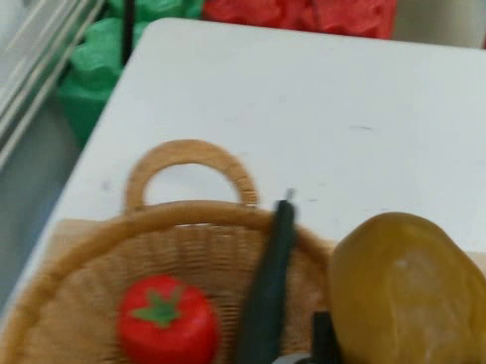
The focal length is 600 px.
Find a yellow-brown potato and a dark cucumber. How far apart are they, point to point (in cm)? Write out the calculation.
Yellow-brown potato: pixel (419, 322), depth ≈ 15.0 cm
Dark cucumber: pixel (263, 309), depth ≈ 42.5 cm
Difference across the image ≈ 6.4 cm
Depth difference = 42.5 − 15.0 = 27.5 cm
Total distance = √(difference across the image² + depth difference²) = √(6.4² + 27.5²) = 28.2 cm
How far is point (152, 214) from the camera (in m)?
0.482
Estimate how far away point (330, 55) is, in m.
0.771
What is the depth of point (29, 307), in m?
0.435
